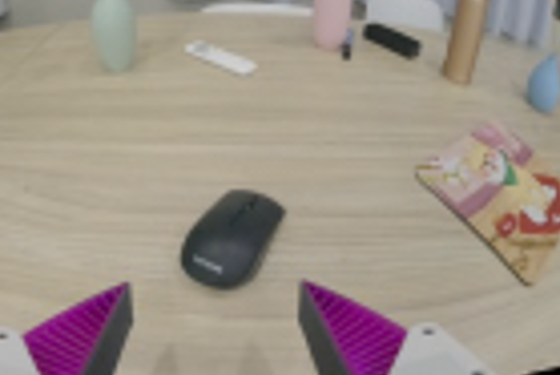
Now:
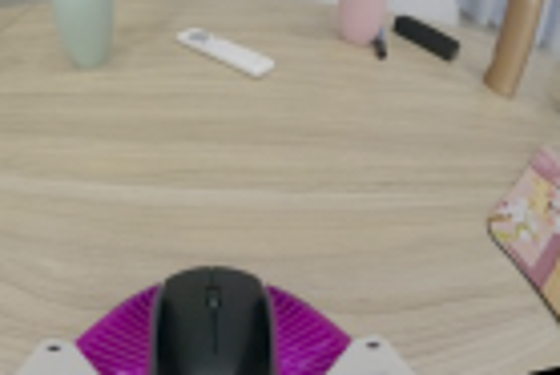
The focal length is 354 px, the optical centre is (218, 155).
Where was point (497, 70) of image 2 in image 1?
[452, 62]
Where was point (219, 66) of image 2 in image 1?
[216, 69]
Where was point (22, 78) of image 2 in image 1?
[66, 80]
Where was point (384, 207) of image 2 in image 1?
[327, 156]
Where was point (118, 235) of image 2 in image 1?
[146, 172]
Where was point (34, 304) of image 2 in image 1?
[89, 212]
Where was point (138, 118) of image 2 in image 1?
[158, 105]
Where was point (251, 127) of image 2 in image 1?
[237, 108]
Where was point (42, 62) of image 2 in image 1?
[80, 69]
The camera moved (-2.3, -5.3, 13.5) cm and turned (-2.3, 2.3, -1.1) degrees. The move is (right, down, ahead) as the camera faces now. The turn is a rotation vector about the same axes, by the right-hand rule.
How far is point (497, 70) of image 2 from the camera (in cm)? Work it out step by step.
Match in image 1: (452, 62)
Lens distortion: too large to triangulate
Depth: about 40.0 cm
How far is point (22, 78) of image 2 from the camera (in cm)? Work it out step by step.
Match in image 1: (66, 80)
Lens distortion: too large to triangulate
Depth: about 38.9 cm
